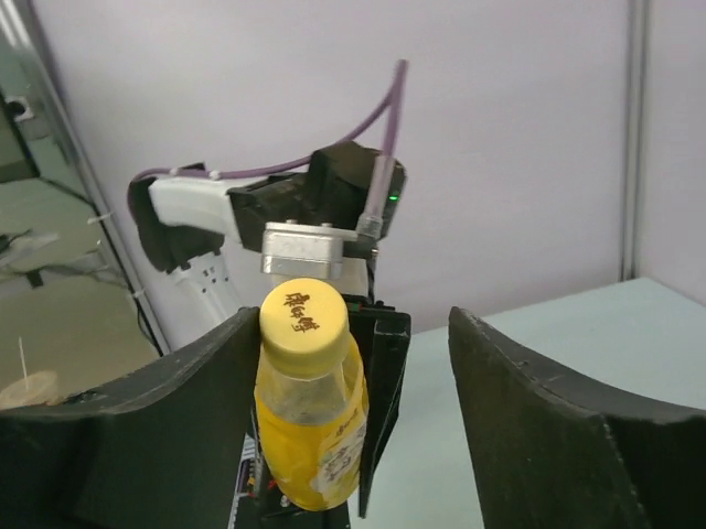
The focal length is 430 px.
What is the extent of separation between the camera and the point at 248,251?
853 millimetres

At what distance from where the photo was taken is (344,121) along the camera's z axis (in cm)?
78.0

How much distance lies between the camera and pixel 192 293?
0.556 metres

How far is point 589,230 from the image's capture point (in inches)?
36.27

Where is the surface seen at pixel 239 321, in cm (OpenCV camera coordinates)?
(-3.5, 1.6, 12.7)

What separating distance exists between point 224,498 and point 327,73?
754 mm

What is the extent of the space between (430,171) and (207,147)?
0.415 m

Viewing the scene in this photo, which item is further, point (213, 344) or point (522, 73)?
point (522, 73)

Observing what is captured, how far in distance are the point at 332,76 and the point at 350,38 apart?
6.9cm

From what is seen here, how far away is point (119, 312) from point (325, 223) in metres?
0.696

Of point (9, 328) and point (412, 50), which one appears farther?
point (9, 328)

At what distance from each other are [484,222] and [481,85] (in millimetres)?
263

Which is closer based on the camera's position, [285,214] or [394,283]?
[285,214]

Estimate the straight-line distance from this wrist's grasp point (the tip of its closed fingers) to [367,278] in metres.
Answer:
0.122

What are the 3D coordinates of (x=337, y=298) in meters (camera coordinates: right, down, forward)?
(-0.007, 0.011, 0.149)

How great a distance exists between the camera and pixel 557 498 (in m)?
0.069

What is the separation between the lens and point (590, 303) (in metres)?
0.865

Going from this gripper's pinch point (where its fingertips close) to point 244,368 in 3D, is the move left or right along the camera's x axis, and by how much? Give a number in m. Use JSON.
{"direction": "left", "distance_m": 0.032}

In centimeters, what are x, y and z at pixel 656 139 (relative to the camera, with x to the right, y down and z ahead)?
(56.5, -24.2, 80.5)

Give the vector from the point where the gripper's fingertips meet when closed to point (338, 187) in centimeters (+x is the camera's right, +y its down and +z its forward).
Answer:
(-1.2, -7.0, 13.8)

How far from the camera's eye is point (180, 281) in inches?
21.70

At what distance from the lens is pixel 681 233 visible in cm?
79.9

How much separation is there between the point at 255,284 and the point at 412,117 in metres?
0.448

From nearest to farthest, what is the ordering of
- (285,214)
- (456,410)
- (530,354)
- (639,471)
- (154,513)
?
(639,471) → (154,513) → (530,354) → (285,214) → (456,410)

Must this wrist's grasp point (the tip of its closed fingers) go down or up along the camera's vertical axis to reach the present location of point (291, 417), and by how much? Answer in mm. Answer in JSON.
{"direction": "down", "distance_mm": 42}

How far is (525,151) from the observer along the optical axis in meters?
0.844

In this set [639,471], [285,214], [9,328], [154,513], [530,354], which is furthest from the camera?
[9,328]
